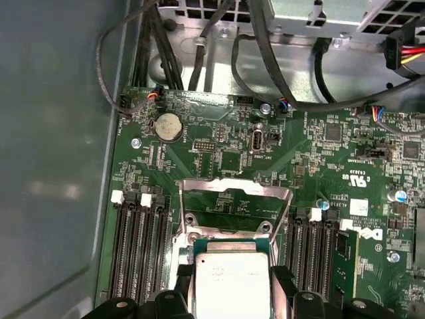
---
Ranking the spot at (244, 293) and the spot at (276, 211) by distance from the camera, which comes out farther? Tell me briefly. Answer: The farther one is the spot at (276, 211).
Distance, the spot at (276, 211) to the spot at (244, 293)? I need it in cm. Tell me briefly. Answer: Roughly 6.8 cm.
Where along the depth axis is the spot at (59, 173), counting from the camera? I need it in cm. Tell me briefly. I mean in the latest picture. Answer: The spot at (59, 173) sits about 13.9 cm away.
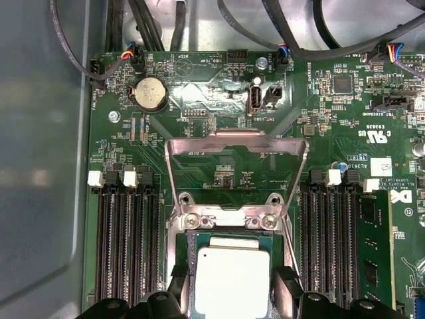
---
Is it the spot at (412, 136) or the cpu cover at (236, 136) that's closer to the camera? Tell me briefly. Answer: The cpu cover at (236, 136) is in front.
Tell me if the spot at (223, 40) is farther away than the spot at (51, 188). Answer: yes
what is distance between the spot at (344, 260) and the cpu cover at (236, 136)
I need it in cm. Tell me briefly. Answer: Estimated: 10.9 cm.
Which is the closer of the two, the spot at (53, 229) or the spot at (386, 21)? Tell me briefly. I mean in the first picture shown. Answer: It's the spot at (53, 229).
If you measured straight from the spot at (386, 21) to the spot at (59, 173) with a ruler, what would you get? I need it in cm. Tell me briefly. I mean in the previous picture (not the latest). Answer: Best guess: 24.1 cm.
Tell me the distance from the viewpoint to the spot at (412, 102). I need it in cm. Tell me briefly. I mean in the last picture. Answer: The depth is 16.2 cm.
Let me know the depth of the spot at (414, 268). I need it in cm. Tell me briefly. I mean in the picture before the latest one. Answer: It's roughly 18.6 cm from the lens.
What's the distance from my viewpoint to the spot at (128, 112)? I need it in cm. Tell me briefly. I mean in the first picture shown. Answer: About 18.5 cm from the camera.
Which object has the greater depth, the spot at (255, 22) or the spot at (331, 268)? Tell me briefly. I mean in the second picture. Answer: The spot at (255, 22) is farther.
